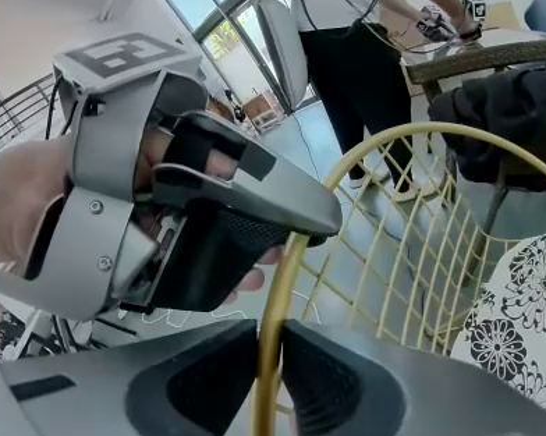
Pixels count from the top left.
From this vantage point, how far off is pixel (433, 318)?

59.7 cm

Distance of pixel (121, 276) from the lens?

9.2 cm

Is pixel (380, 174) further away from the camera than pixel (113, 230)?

yes

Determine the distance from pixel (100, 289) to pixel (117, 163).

6.2 cm

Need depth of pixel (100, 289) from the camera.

8.5 cm

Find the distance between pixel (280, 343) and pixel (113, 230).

9.4 cm

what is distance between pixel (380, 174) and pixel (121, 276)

140.5 cm

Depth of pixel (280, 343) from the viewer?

8.2 cm

